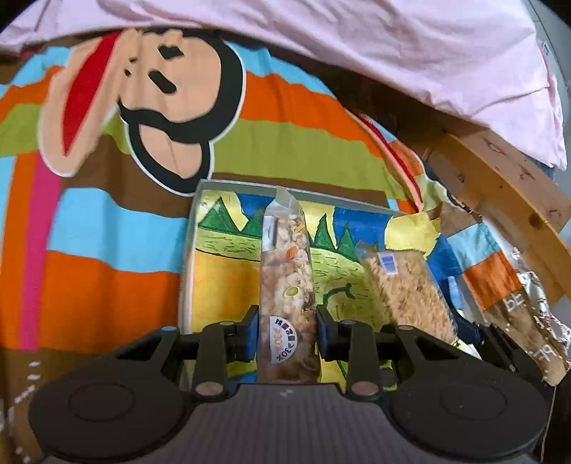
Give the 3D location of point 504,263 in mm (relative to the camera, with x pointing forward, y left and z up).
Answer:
(303, -332, -25)

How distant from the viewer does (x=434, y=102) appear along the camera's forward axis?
41.1 cm

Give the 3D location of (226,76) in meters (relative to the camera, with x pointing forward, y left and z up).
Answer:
(0.312, 0.087, 0.243)

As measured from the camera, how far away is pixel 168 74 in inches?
10.59

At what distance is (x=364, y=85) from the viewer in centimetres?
65.2

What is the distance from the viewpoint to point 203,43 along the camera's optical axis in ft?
0.99

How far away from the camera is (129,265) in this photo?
0.20 metres

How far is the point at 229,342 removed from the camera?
9.8cm

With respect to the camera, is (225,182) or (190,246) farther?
(225,182)

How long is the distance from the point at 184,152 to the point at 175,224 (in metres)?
0.09

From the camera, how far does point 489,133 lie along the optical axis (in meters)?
0.41

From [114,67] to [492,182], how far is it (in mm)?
669

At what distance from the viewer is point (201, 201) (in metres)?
0.28

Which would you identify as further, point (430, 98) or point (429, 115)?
point (429, 115)

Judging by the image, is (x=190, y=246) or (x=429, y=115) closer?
(x=190, y=246)

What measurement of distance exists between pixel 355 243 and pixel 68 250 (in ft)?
1.05

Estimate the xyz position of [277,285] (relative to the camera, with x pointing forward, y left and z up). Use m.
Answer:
(0.145, 0.005, -0.021)

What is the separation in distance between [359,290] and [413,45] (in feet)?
1.45

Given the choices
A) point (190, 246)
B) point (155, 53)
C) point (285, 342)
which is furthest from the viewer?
point (155, 53)

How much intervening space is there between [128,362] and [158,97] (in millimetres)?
312

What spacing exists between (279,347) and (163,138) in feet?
0.84

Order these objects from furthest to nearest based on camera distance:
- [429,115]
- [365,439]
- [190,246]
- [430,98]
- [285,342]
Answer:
[429,115] → [430,98] → [190,246] → [285,342] → [365,439]

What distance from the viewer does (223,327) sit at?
0.326ft
